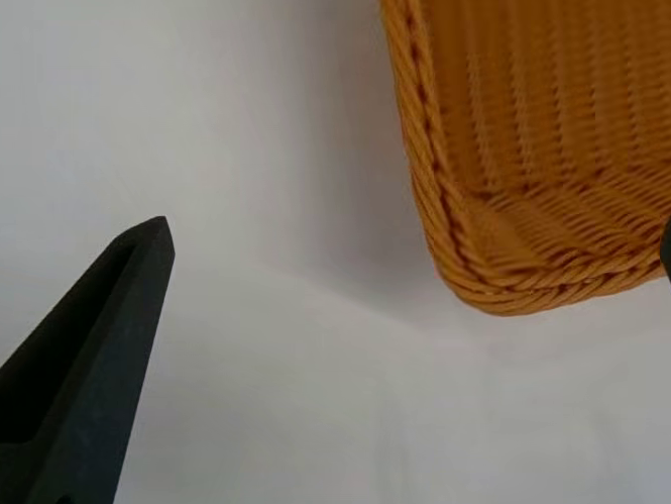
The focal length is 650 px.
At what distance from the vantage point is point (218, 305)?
0.299 meters

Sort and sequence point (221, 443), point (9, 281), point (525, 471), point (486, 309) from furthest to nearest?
1. point (525, 471)
2. point (221, 443)
3. point (9, 281)
4. point (486, 309)

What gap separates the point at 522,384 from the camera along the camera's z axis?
1.105 feet

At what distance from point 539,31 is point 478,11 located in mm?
35

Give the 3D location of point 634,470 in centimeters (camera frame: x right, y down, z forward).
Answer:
(17.0, 12.4, 35.6)

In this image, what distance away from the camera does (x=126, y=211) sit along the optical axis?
0.288m

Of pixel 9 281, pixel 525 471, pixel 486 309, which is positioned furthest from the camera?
pixel 525 471

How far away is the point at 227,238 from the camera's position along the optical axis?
0.299 meters

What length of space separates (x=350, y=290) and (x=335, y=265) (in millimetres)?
14

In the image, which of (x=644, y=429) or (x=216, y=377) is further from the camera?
(x=644, y=429)

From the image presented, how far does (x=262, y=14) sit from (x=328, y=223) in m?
0.100

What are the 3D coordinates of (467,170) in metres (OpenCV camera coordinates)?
(0.065, -0.040, 0.319)

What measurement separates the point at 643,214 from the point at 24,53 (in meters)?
0.276

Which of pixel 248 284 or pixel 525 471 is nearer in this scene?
pixel 248 284

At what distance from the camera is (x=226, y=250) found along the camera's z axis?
299 millimetres

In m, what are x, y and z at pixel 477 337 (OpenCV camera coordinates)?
(0.073, 0.044, 0.330)

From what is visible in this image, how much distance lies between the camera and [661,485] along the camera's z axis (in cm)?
36.1

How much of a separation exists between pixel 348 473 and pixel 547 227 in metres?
0.151

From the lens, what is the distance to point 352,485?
316 mm

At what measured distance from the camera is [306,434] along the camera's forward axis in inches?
12.20

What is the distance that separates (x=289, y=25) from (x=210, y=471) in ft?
0.681

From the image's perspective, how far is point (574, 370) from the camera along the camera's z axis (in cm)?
34.4

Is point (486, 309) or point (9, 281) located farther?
point (9, 281)
